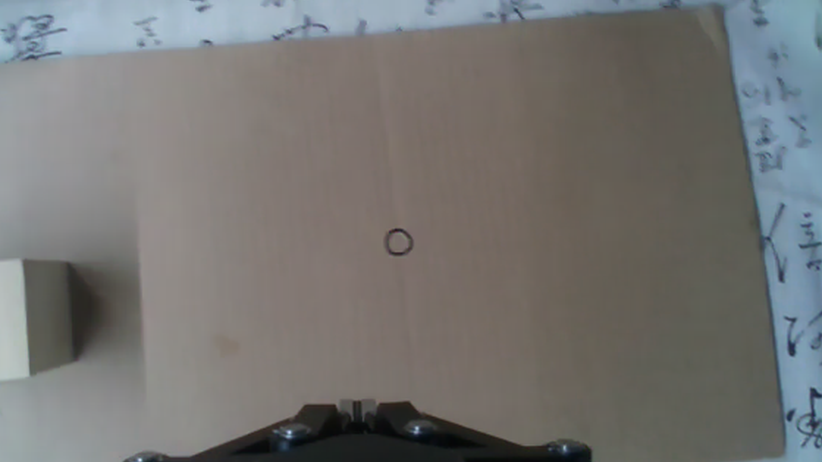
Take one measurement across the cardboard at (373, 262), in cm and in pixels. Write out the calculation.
True size ~ 38.2 cm
Endpoints: (143, 282), (756, 230)
Size in the image = sqrt((756 - 143)**2 + (282 - 230)**2) = 615 px
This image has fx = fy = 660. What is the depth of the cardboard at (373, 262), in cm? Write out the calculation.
Depth = focal length * true size / size in the image = 660 * 38.2 / 615 = 41.0 cm
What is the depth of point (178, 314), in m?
0.398
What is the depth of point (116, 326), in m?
0.396
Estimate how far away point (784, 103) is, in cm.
43.1
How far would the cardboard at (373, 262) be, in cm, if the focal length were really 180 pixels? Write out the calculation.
Depth = focal length * true size / size in the image = 180 * 38.2 / 615 = 11.2 cm
